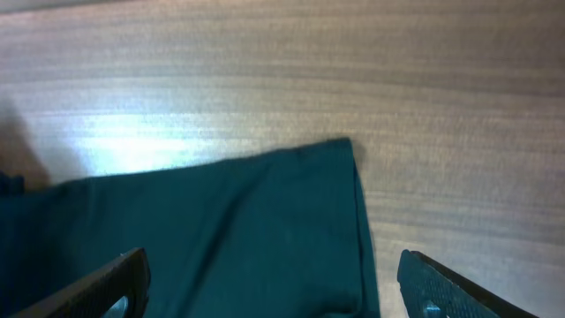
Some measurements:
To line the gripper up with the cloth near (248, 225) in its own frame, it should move 3.1 centimetres left and 10.0 centimetres down.
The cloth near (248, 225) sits 18.2 centimetres from the gripper's fingertips.
